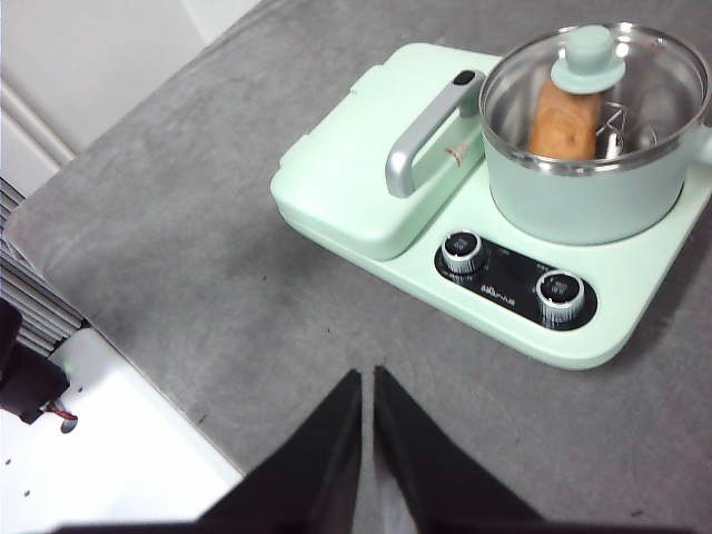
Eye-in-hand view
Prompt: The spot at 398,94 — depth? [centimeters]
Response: 52.6 centimeters

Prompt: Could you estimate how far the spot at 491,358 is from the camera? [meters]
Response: 0.427 meters

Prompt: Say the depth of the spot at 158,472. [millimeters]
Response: 455 millimeters

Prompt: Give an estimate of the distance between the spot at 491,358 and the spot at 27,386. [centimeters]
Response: 45.3 centimeters

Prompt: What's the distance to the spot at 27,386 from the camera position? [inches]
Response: 19.8 inches

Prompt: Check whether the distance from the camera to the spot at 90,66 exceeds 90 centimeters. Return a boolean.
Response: True

